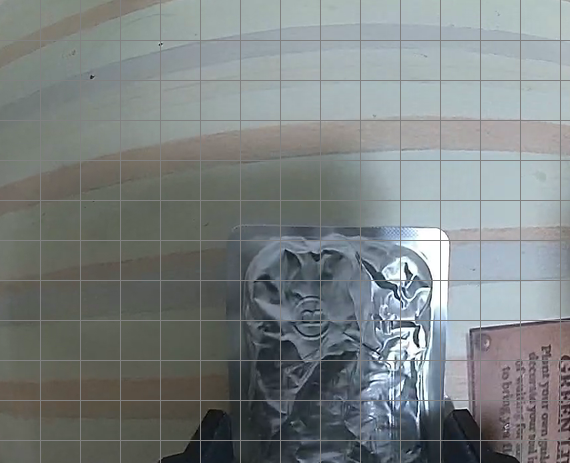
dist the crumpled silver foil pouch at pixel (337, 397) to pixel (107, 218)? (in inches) 4.4
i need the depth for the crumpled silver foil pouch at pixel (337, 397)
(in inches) 4.6
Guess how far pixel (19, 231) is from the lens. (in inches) 6.2
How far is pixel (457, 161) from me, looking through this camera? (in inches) 5.7
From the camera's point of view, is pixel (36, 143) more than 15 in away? no
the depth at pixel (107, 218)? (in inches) 6.0
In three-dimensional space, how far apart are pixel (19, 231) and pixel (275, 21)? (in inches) 5.7
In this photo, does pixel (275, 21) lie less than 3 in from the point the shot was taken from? no
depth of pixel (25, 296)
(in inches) 6.0
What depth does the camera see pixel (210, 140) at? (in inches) 6.2
